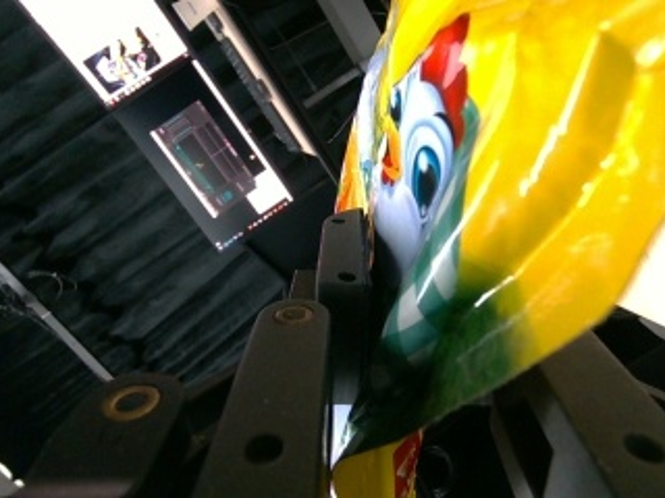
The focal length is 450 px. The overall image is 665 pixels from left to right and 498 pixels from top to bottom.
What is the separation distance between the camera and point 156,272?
7.364 ft

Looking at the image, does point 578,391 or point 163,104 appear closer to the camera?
point 578,391

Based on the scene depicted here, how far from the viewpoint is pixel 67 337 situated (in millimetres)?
2253

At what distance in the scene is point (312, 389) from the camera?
0.063 m

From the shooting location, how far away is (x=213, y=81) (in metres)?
1.637

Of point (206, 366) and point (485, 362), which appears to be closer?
point (485, 362)

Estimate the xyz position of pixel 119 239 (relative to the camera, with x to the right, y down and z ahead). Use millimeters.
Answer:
(-989, -44, 2180)

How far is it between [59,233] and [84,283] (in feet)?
0.839

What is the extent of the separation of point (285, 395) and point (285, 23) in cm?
199.6

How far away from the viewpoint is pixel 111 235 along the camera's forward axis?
7.128ft

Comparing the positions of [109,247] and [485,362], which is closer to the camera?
[485,362]

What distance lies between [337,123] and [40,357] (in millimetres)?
1819

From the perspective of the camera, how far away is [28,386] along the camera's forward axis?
2.311 meters

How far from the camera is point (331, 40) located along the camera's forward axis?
6.095 ft

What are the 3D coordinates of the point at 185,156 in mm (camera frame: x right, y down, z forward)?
(-534, -340, 1700)

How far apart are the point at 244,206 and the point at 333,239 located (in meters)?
1.668

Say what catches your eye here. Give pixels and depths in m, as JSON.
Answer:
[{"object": "glossy yellow snack bag", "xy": [549, 177], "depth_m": 0.052}]

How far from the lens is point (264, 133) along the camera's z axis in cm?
171.5
